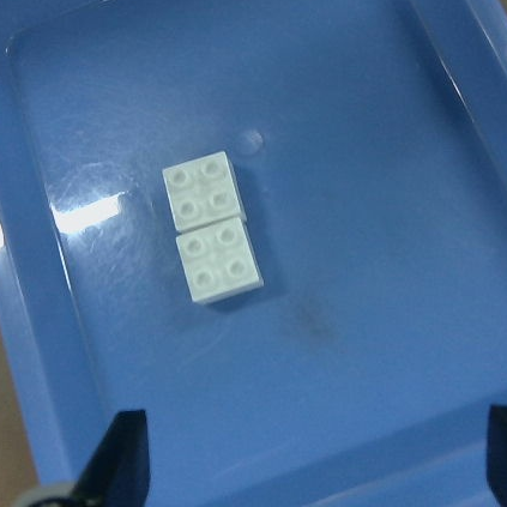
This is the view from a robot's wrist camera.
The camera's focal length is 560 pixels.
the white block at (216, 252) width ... 33 mm.
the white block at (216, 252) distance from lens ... 257 mm.
